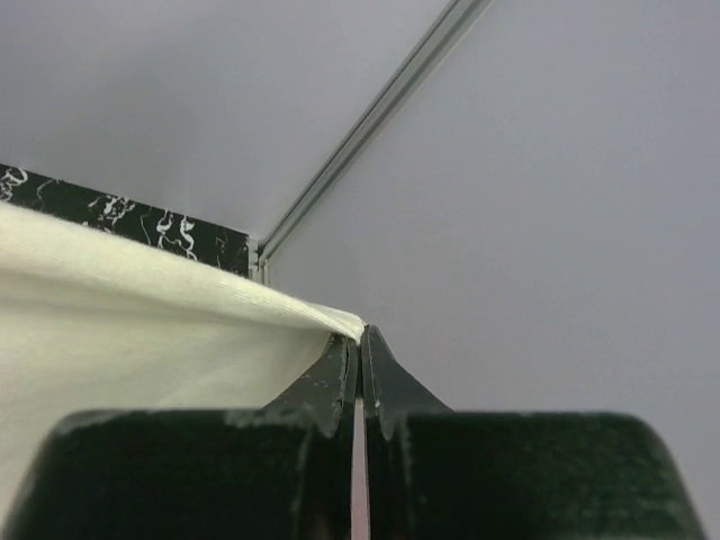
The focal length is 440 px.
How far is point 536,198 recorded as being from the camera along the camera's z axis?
0.421 meters

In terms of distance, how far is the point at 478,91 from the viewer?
0.514 m

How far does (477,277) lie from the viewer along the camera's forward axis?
1.499 ft

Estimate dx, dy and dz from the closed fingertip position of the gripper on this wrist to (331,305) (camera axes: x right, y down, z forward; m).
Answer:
(-0.049, 0.027, 0.524)

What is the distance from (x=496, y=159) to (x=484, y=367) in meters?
0.219

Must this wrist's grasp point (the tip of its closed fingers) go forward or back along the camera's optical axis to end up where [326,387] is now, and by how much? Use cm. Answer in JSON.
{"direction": "back", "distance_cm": 6.1}

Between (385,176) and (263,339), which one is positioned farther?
(385,176)

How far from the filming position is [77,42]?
0.536m

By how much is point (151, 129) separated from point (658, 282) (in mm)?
666

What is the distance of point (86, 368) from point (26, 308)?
0.091 ft

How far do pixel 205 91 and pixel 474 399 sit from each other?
1.751 feet

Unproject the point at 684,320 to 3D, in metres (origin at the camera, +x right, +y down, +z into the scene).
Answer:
(0.222, 0.031, 0.303)

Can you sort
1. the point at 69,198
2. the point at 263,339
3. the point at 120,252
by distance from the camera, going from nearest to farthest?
the point at 120,252 → the point at 263,339 → the point at 69,198

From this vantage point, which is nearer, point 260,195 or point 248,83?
point 248,83

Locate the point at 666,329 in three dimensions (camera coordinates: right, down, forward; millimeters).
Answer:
(215, 39, 310)

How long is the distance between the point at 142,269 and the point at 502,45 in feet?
1.656

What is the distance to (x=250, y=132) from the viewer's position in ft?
2.224

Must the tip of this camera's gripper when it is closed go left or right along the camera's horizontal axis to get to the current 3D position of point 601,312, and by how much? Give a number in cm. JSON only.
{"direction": "right", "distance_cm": 19.1}

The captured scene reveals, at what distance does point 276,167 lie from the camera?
741 mm

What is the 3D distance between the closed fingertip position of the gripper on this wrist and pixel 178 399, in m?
0.075

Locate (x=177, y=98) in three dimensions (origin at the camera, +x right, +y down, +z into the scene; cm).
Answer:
(-26.3, -24.8, 61.5)

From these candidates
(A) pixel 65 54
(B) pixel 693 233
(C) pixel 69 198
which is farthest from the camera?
(C) pixel 69 198

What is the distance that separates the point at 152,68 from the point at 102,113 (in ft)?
0.362

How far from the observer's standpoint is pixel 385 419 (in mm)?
69

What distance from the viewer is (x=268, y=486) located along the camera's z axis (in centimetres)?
3.1

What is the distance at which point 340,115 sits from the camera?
0.672 meters
